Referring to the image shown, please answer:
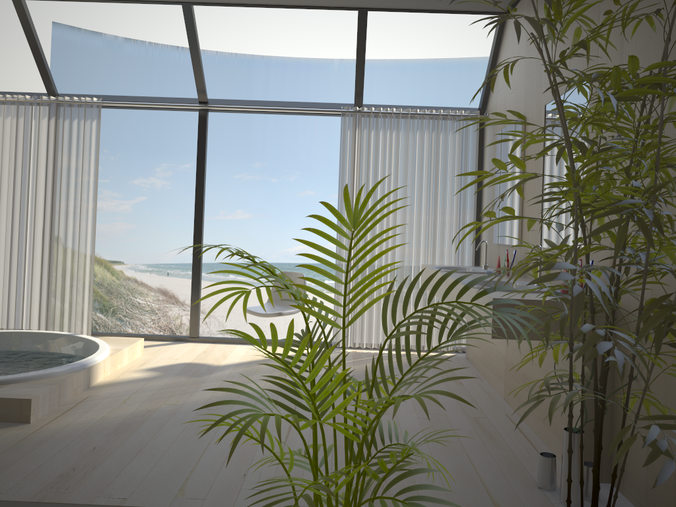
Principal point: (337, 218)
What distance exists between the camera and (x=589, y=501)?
2.32m

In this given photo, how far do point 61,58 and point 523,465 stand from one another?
13915mm

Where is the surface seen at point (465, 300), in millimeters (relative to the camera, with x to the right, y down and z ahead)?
(676, 432, 3091)

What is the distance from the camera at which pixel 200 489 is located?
7.57ft

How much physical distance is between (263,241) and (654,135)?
46.9 ft

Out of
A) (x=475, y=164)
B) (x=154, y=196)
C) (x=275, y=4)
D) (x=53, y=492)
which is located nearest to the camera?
(x=53, y=492)

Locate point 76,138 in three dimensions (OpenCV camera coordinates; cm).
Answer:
(-229, -70, 512)

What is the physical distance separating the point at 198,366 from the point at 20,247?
208cm

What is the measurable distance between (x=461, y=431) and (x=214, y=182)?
42.2 ft

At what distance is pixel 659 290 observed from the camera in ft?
7.16

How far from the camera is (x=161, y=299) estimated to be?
14761 millimetres

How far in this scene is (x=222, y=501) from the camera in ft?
7.27

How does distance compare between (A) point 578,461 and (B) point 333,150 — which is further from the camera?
(B) point 333,150

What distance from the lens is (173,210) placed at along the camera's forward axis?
48.8ft

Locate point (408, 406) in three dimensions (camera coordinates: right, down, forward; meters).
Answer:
(0.42, 1.13, 3.50)

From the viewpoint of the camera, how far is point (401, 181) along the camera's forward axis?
199 inches

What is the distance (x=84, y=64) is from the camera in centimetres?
1386

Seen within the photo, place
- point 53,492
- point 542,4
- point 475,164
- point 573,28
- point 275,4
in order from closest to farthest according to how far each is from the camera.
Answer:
point 53,492 < point 573,28 < point 542,4 < point 275,4 < point 475,164

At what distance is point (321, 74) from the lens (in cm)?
1551

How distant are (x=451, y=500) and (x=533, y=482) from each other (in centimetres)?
43

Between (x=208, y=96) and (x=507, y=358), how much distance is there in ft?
42.5
